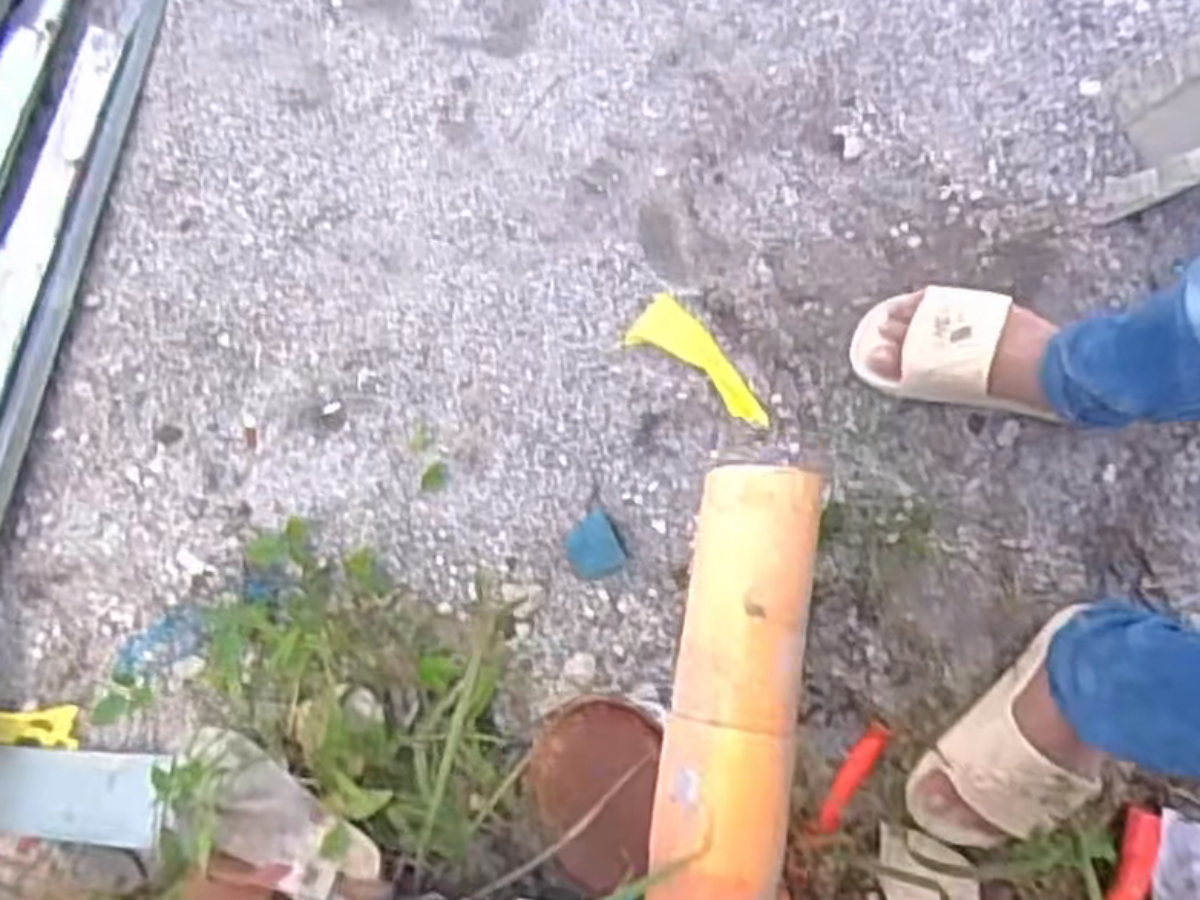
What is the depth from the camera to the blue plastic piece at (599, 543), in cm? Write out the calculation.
Edges: (586, 511), (615, 573)
Real size across the line of sight ≈ 6.8 cm
Apparent size = √((615 − 586)² + (573 − 511)²) = 68 px
Focal length ≈ 1070 px
Distance from the camera = focal length × real size / apparent size = 1070 × 6.8 / 68 = 107.0 cm
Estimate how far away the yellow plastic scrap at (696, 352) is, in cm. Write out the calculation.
Edges: (626, 330), (770, 426)
Real size across the line of sight ≈ 17.9 cm
Apparent size = √((770 − 626)² + (426 − 330)²) = 173 px
Distance from the camera = focal length × real size / apparent size = 1070 × 17.9 / 173 = 110.7 cm
